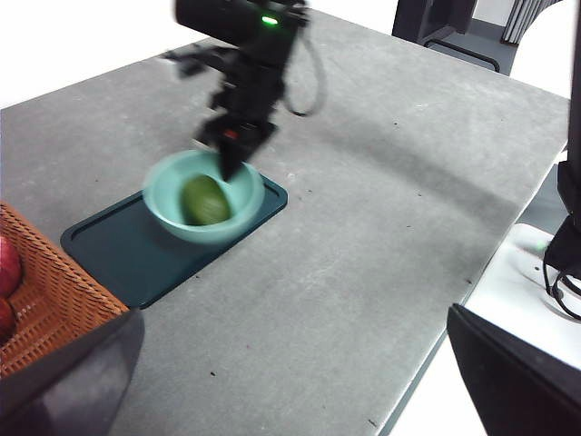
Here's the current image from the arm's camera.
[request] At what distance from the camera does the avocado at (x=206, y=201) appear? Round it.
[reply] Depth: 0.52 m.
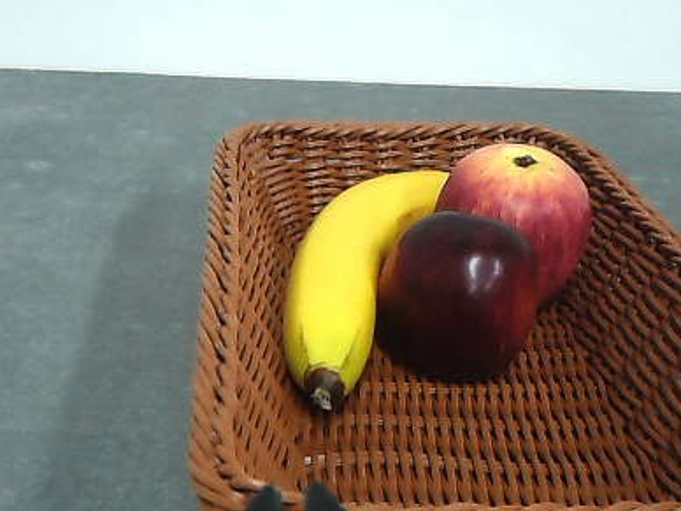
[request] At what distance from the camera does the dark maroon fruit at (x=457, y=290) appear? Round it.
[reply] Depth: 0.31 m.
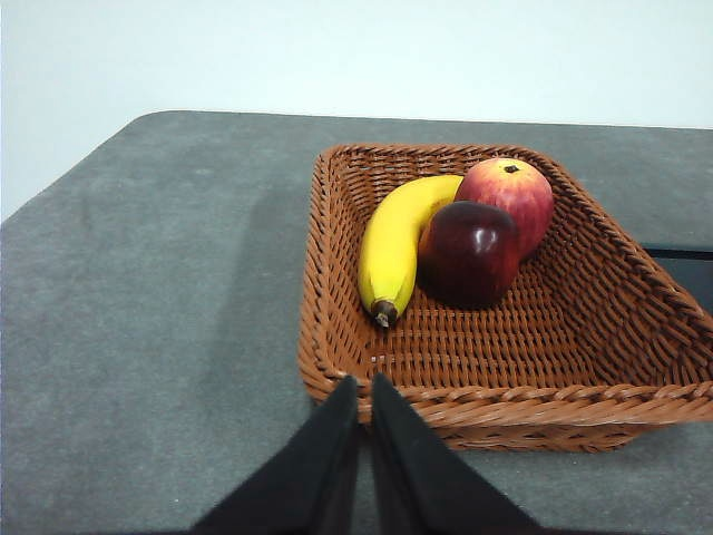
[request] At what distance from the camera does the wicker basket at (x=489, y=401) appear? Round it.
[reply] Depth: 0.21 m.
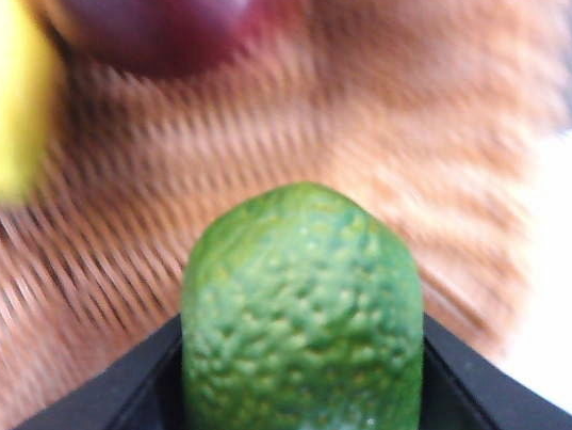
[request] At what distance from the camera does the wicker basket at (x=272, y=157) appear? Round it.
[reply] Depth: 0.18 m.
